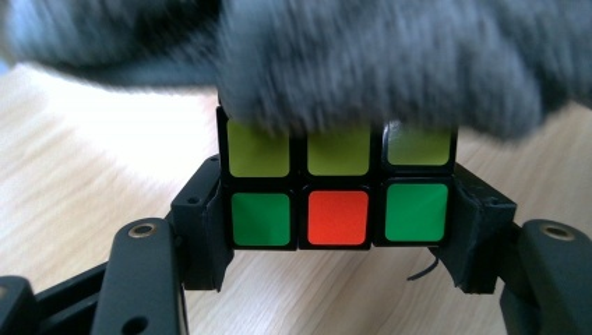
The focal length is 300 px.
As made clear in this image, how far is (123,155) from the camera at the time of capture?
0.224m

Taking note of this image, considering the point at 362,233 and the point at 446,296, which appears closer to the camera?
the point at 362,233

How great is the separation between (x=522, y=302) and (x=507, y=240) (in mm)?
13

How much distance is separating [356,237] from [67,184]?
0.222 meters

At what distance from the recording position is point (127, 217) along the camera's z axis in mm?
187

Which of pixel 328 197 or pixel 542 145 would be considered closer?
pixel 328 197

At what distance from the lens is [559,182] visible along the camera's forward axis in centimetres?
14.9

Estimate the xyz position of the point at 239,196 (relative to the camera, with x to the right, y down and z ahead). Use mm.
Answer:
(-15, 8, 84)

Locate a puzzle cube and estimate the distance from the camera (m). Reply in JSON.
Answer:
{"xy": [338, 189], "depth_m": 0.082}

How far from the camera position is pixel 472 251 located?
0.240 ft

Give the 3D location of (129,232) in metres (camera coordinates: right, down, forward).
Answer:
(-0.039, 0.015, 0.070)

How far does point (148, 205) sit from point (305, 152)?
5.76 inches

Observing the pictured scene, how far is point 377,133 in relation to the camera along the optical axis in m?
0.078

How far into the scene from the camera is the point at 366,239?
8.5cm

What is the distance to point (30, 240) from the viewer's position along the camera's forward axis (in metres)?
0.189

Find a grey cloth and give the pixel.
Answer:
(391, 63)

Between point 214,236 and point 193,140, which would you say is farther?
point 193,140

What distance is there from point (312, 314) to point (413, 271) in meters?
0.050

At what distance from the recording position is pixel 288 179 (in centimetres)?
8.3
